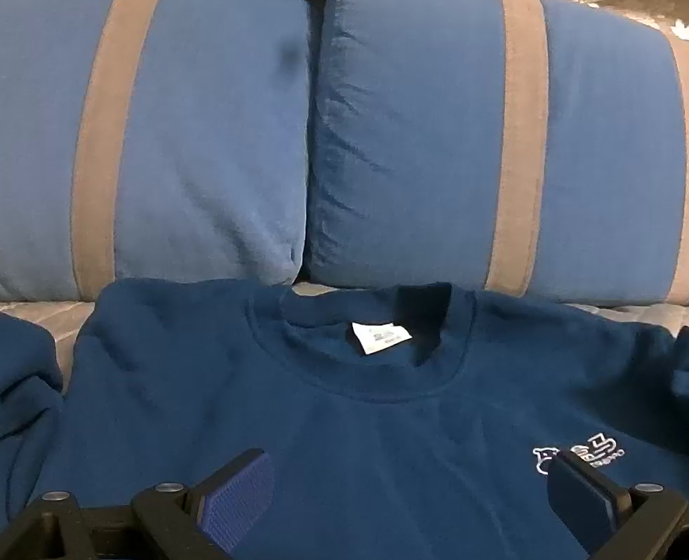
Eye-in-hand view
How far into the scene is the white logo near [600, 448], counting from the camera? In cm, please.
Estimated at 29.6 centimetres.
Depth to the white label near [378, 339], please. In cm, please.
Roughly 39.4 centimetres.
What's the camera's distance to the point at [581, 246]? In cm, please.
About 46.4 centimetres from the camera.
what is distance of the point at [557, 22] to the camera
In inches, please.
The point at [557, 22] sits about 17.5 inches away.
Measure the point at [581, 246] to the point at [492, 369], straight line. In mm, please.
Estimated: 180 millimetres.
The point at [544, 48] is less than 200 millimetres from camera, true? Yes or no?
No
